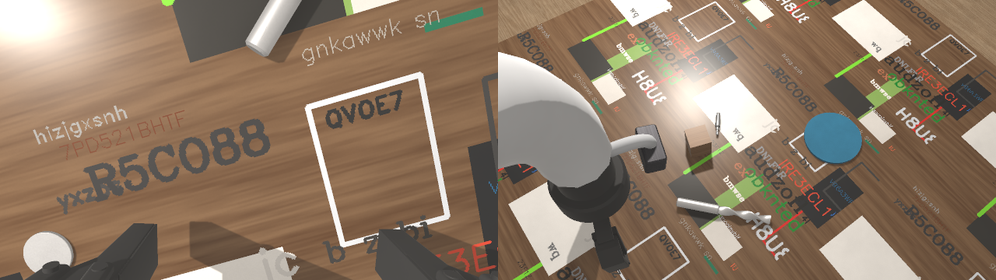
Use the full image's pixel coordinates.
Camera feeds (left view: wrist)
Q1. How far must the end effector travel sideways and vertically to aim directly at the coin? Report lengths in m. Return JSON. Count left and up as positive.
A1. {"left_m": 0.114, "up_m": -0.013}

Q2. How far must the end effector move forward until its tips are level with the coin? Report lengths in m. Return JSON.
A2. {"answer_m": 0.021}

